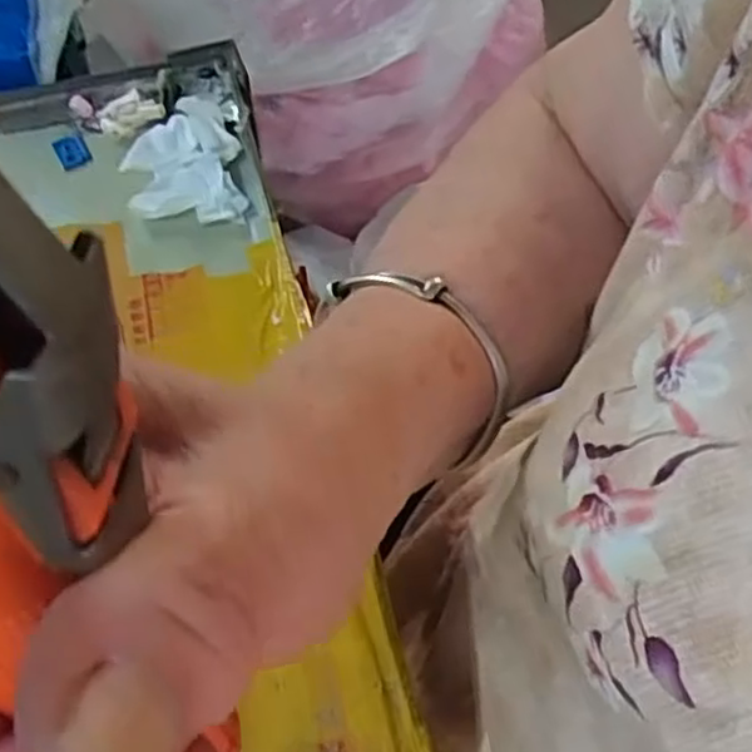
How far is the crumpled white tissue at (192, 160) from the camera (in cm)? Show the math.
Edge pixels: (127, 151), (241, 151)
Physical size ≈ 5.6 cm
Size in pixels = 241 − 127 = 114 px
Focal length ≈ 870 px
Distance from the camera = focal length × physical size ÷ size in pixels = 870 × 5.6 ÷ 114 = 42.7 cm
